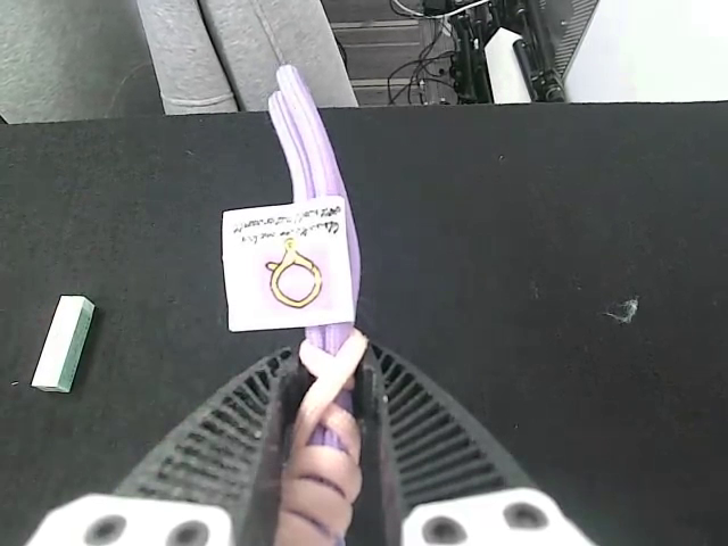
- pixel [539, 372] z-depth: 32 centimeters.
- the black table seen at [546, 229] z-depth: 36 centimeters.
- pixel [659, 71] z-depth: 54 centimeters.
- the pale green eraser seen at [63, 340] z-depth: 33 centimeters.
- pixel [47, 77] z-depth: 49 centimeters.
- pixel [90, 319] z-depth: 35 centimeters.
